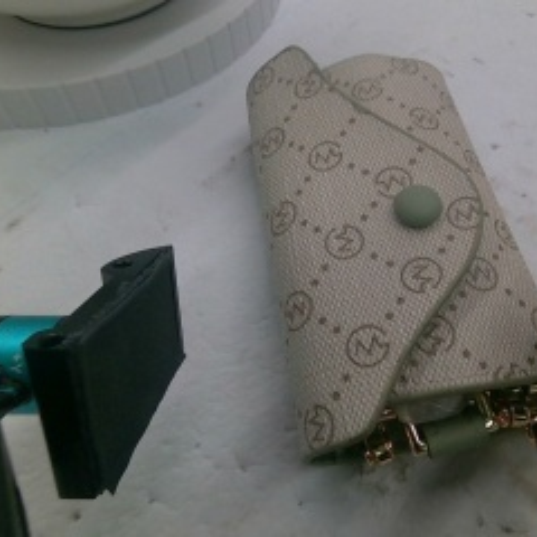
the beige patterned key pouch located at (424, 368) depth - 93 mm
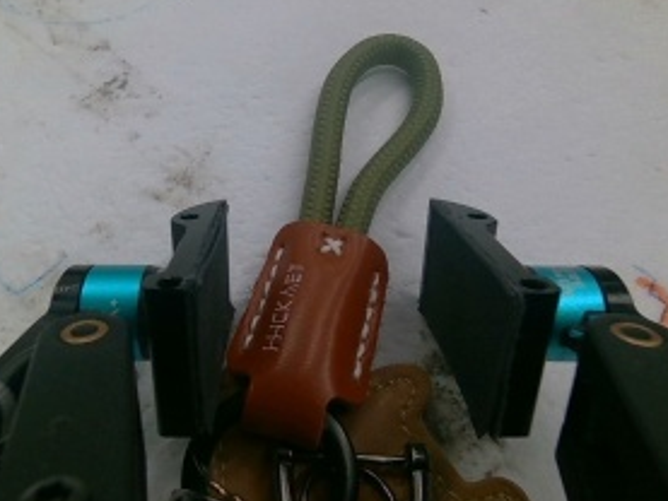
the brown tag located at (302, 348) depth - 88 mm
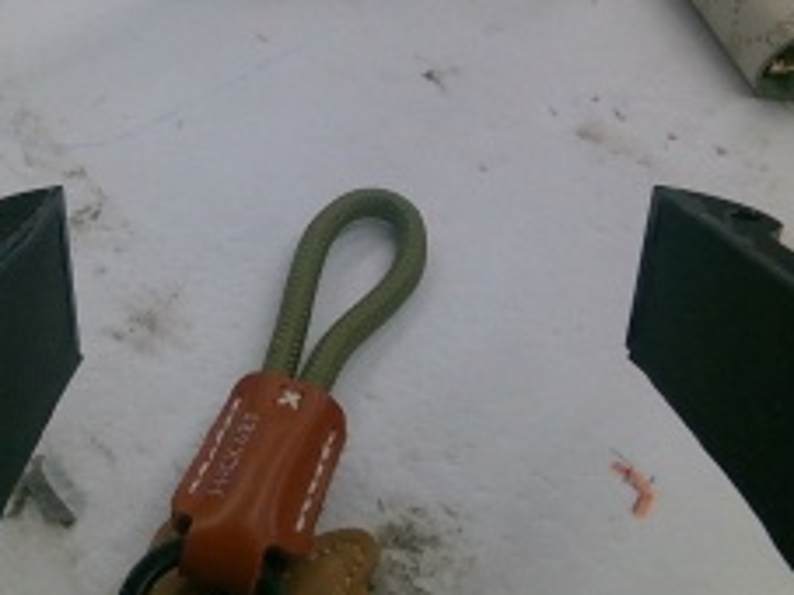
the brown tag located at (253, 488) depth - 128 mm
